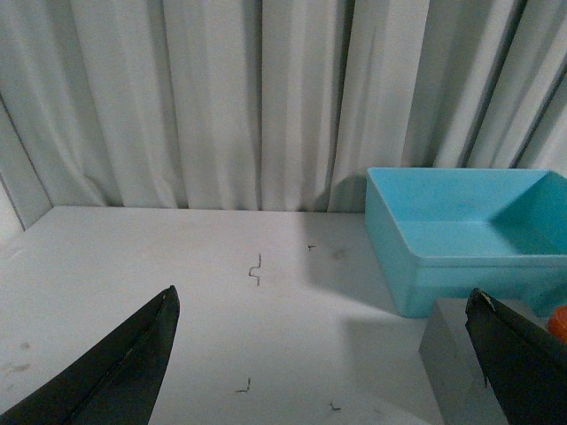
I'd like to know which is nearer the camera: the box at (461,230) or point (156,374). Answer in a sentence.
=> Point (156,374) sits closer.
Which lies at the greater depth: point (552,375) or point (192,320)? Answer in a sentence.
=> It would be point (192,320).
Estimate the distance between the camera and point (21,368). A rough figure will do. Tell me briefly.
=> Estimated at 15 inches.
Camera-to-point (167,150) range? A rough figure will do. Answer in a sentence.
=> It's about 23 inches away.
